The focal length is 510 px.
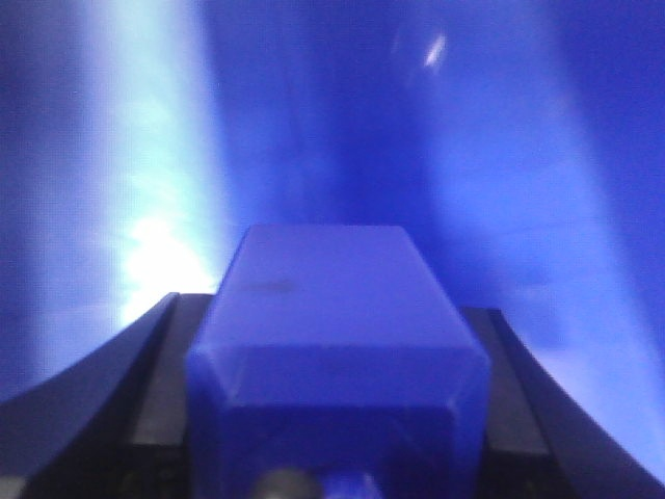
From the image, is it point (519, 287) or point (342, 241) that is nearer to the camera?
point (342, 241)

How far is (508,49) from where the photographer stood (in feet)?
0.88

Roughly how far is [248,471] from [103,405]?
0.02 m

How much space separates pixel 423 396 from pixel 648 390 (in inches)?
8.45

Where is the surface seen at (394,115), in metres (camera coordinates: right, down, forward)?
(0.037, -0.055, 0.257)

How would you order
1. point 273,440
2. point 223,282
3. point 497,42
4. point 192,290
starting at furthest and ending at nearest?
1. point 497,42
2. point 192,290
3. point 223,282
4. point 273,440

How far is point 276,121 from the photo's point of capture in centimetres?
25.3

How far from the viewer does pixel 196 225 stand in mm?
241

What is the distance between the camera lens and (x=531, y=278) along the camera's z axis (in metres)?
0.24

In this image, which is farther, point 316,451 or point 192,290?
point 192,290

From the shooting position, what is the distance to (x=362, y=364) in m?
0.07

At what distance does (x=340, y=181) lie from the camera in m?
0.25

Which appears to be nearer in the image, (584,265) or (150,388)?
(150,388)

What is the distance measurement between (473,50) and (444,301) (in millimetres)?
217

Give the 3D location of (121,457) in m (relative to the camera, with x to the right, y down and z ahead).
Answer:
(-0.029, 0.034, 0.076)

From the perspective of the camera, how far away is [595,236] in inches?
9.63

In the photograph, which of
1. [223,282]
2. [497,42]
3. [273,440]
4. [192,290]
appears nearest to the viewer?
[273,440]

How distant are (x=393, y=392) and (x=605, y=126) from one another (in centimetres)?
22.7

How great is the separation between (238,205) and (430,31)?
0.13m

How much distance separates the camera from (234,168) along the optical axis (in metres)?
0.25

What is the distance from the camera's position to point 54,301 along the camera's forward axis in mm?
230

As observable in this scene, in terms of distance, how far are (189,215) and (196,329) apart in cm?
14.9

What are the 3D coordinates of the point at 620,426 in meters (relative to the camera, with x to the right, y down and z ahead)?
(0.132, 0.088, 0.228)
